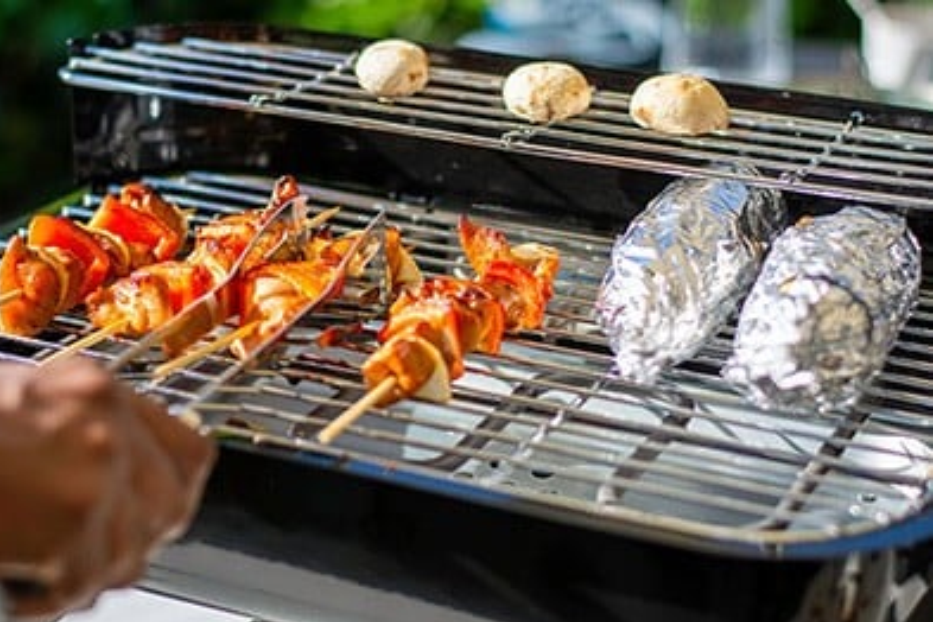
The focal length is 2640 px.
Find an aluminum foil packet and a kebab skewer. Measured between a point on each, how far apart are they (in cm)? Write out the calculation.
Aluminum foil packet: at (684, 269), depth ≈ 129.9 cm
Kebab skewer: at (300, 288), depth ≈ 131.6 cm
Difference in the image plane ≈ 19.0 cm
Depth difference = 131.6 − 129.9 = 1.7 cm
Total distance = √(difference in the image plane² + depth difference²) = √(19.0² + 1.7²) = 19.1 cm
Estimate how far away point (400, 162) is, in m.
1.539
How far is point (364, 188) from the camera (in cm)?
155.3
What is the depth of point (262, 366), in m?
1.275
